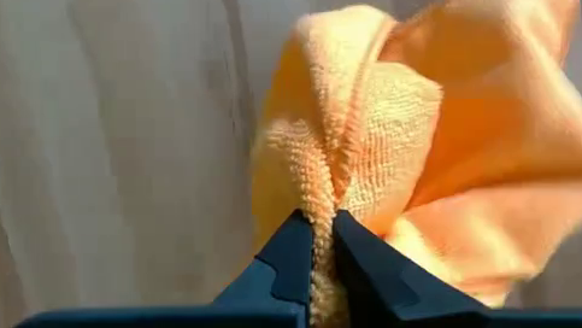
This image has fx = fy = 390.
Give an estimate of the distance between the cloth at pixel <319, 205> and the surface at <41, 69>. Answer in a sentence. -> I get 21.8 centimetres.
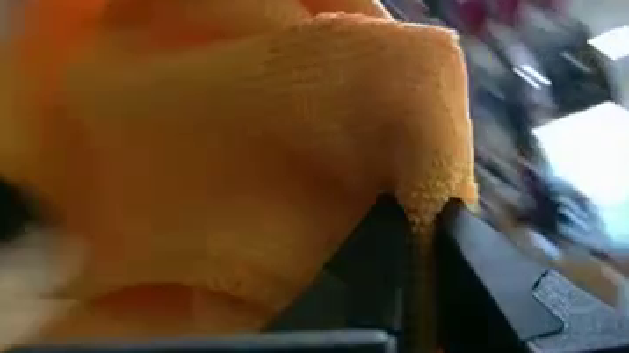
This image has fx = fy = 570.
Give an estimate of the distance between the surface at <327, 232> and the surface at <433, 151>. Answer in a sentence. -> I get 2.9 centimetres.
